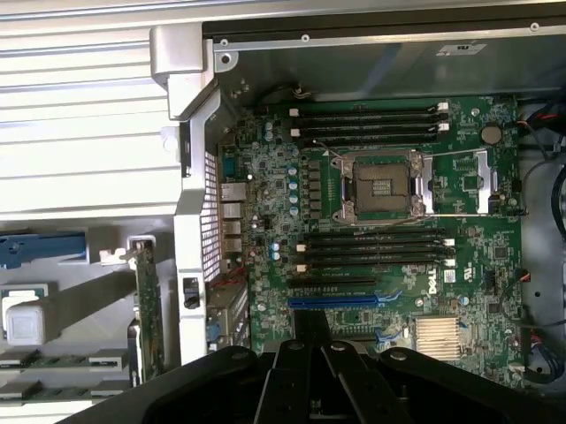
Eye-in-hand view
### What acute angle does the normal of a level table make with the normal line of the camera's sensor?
5°

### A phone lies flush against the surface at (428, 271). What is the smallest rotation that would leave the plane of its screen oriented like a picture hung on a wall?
85°

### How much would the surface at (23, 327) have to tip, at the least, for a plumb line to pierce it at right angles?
3°

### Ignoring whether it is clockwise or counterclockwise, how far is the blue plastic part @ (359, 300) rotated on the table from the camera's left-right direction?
4°

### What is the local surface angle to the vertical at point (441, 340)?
88°

